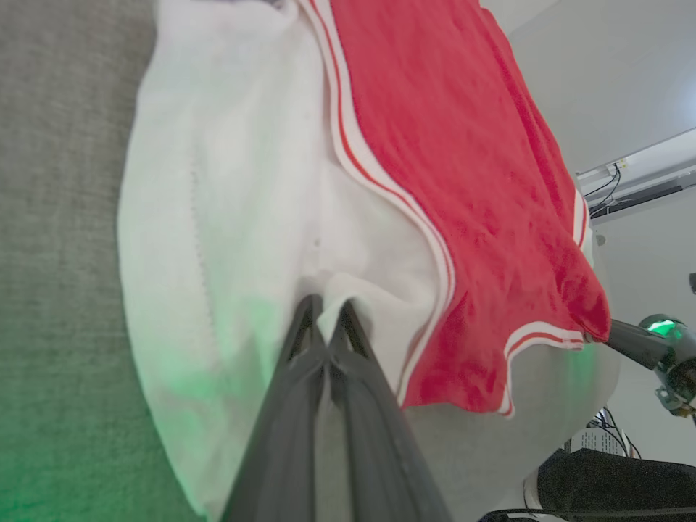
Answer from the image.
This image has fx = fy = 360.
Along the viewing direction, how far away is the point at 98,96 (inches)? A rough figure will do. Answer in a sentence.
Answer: The point at 98,96 has a depth from the camera of 3 inches.
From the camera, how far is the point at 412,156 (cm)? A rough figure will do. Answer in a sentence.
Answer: Looking through the camera, the point at 412,156 is about 17 centimeters away.
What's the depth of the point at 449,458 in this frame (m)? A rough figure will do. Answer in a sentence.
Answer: The point at 449,458 has a depth from the camera of 0.17 meters.
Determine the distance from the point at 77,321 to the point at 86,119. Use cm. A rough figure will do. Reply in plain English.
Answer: Straight-line distance, the point at 77,321 to the point at 86,119: 5 centimeters.
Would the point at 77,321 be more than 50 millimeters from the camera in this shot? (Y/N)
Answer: Y.
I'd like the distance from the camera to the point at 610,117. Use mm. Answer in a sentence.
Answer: The z-distance from the camera to the point at 610,117 is 950 millimeters.
